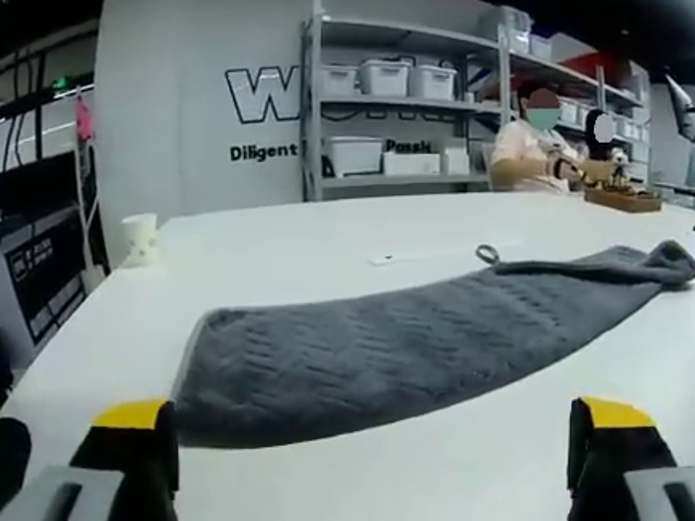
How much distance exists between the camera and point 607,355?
0.785ft

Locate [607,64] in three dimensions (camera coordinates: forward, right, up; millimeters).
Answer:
(3231, 3762, 2899)

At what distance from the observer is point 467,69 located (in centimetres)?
277.5

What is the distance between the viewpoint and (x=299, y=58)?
2.40 metres

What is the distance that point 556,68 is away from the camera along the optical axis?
2.37 metres

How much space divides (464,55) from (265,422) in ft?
10.85

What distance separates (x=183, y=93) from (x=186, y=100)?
0.06 m

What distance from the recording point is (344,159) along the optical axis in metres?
2.37

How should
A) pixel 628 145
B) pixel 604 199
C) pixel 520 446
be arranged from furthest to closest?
pixel 628 145 → pixel 604 199 → pixel 520 446

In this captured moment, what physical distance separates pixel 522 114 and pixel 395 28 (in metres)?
1.15

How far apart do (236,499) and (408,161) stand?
249.1 centimetres

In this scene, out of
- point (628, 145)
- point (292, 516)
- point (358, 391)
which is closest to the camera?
point (292, 516)

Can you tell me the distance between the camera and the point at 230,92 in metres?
2.33

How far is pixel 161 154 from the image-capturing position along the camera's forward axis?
2.21 metres

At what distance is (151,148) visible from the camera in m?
2.17

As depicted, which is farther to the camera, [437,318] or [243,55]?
[243,55]

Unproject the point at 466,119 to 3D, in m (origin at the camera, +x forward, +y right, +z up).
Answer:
(2.890, 1.117, 1.351)

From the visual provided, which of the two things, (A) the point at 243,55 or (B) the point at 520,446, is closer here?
(B) the point at 520,446

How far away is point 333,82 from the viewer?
6.923 feet

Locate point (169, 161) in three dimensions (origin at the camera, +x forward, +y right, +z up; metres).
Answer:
(2.248, -1.368, 0.745)

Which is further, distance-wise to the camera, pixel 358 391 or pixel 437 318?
pixel 437 318

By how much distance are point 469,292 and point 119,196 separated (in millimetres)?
2663

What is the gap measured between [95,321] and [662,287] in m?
0.79
